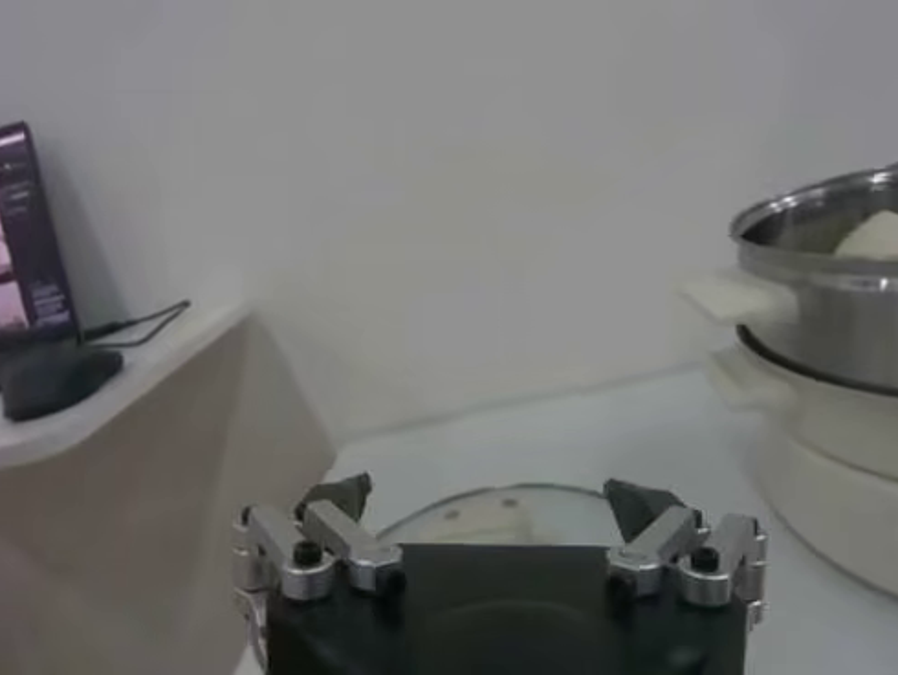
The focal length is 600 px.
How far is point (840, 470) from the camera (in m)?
0.36
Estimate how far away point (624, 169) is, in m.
0.66
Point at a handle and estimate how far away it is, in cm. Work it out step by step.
Position in the image: (739, 298)
Edges: (684, 296), (794, 296)
Span in the image = 794 − 684 = 110 px
Actual span ≈ 6.8 cm
Depth = focal length × actual span / span in the image = 600 × 6.8 / 110 = 37.1 cm
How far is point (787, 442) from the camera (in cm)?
40.2
